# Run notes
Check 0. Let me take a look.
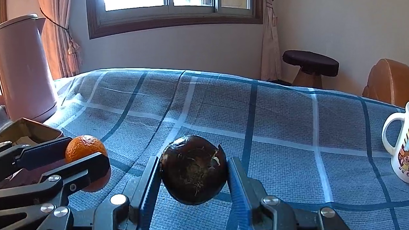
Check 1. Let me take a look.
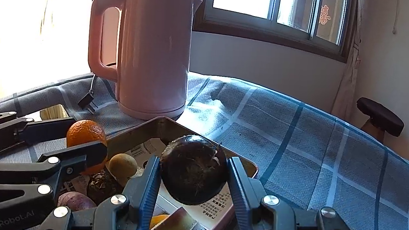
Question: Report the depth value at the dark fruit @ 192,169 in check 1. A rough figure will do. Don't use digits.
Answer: Four inches.

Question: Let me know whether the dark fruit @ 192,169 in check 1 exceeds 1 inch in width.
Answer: Yes.

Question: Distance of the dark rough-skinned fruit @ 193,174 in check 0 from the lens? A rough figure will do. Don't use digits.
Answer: Four inches.

